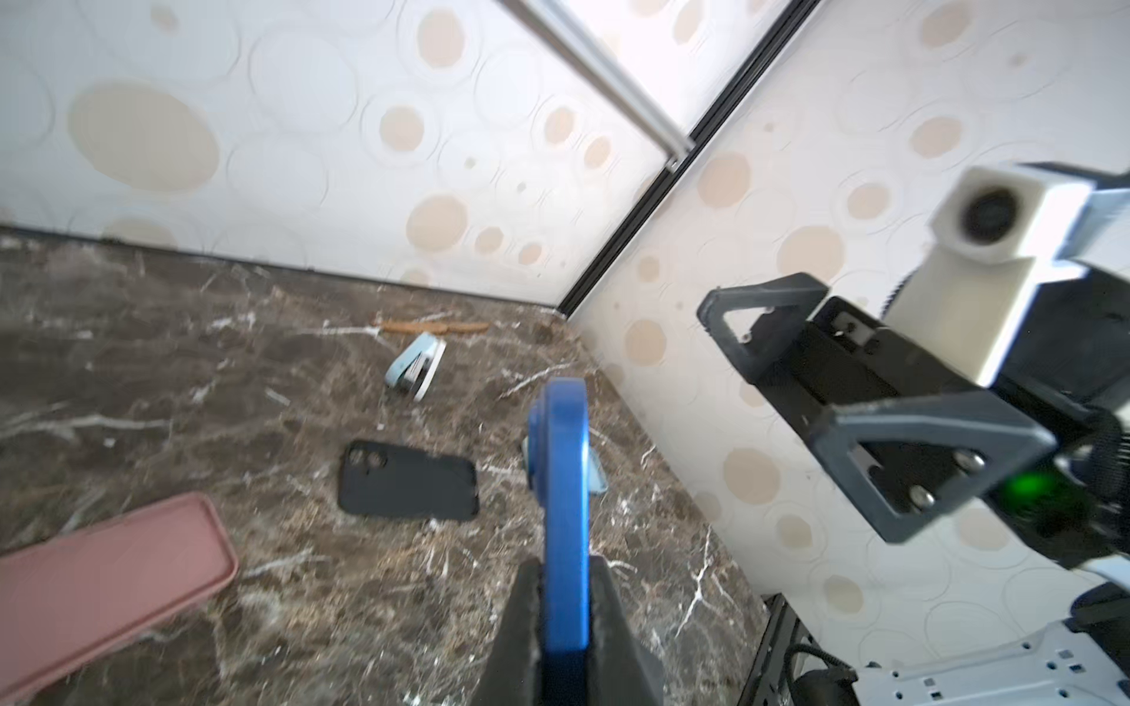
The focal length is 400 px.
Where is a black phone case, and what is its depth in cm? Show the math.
Location: (398, 481)
Opposite edges: (341, 475), (477, 490)
Apparent span = sqrt((477 - 341)**2 + (490 - 475)**2) = 137 px
Real span ~ 14.6 cm
Depth = focal length * real span / apparent span = 400 * 14.6 / 137 = 42.6 cm
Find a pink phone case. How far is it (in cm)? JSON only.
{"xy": [96, 584], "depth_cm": 25.3}
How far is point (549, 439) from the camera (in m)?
0.071
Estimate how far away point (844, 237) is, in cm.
67.8
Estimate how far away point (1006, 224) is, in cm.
15.8
